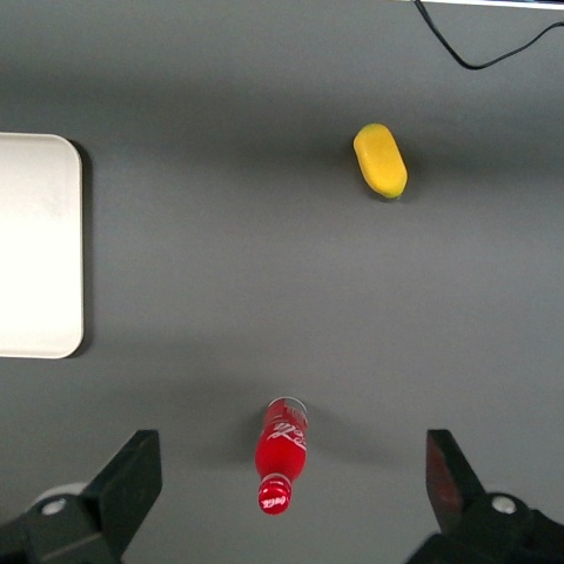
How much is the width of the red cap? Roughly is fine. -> approximately 0.03 m
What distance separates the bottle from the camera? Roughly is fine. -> approximately 0.45 m
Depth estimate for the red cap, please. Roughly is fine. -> approximately 0.40 m
